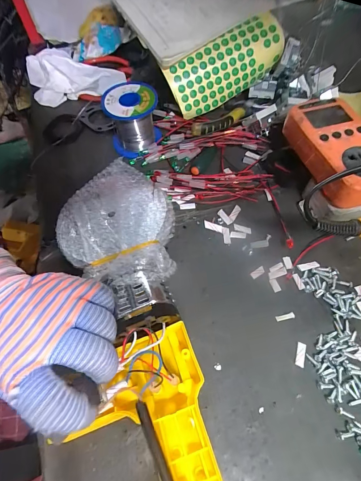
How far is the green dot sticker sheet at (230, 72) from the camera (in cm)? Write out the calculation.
Edge pixels: (174, 97), (284, 34)
Actual size ≈ 16.6 cm
Apparent size = √((284 - 174)² + (97 - 34)²) = 127 px
Focal length ≈ 280 px
Distance = focal length · actual size / apparent size = 280 · 16.6 / 127 = 36.6 cm
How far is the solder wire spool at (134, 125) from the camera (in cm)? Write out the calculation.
Edge pixels: (131, 82), (131, 158)
Actual size ≈ 9.8 cm
Apparent size = 158 - 82 = 76 px
Distance = focal length · actual size / apparent size = 280 · 9.8 / 76 = 36.1 cm
